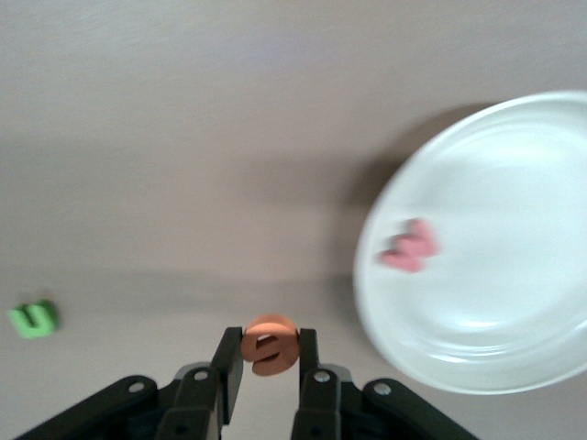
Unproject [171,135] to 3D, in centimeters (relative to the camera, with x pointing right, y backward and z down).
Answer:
(-7.2, -20.7, -5.0)

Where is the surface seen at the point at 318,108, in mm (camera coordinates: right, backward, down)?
(13, -204, -65)

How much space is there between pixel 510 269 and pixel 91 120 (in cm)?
27.9

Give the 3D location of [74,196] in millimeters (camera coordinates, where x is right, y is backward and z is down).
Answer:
(-136, -217, -15)

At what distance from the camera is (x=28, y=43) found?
189 millimetres

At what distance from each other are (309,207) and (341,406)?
134mm

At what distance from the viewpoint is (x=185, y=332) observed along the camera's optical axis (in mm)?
251

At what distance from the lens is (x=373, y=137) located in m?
0.21

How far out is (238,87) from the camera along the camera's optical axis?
0.20 meters

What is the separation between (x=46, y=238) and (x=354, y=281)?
7.99 inches

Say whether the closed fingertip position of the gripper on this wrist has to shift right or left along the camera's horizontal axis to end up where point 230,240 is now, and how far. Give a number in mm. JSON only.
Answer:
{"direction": "left", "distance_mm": 31}

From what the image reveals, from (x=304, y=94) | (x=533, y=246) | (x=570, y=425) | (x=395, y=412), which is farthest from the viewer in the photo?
(x=570, y=425)

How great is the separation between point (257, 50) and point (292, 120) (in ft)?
0.14

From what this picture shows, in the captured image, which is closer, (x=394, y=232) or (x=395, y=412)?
(x=395, y=412)

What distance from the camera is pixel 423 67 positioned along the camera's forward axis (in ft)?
0.65

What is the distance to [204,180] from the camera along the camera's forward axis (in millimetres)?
216

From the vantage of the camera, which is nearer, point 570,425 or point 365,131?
point 365,131

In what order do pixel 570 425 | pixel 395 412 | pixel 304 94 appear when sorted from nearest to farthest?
pixel 395 412 < pixel 304 94 < pixel 570 425

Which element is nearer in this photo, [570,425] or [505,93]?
[505,93]

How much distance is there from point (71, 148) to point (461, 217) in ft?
0.79

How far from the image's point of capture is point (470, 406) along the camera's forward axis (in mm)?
281

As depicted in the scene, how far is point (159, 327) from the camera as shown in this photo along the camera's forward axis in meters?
0.25

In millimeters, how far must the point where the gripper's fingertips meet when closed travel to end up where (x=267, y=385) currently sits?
124

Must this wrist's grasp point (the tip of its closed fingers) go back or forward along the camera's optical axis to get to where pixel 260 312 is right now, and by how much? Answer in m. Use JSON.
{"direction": "forward", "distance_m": 0.084}

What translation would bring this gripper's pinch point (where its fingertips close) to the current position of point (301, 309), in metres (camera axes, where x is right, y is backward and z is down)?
(0.015, -0.084, 0.002)

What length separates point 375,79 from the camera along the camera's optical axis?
19.9 cm

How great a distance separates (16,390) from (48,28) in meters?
0.25
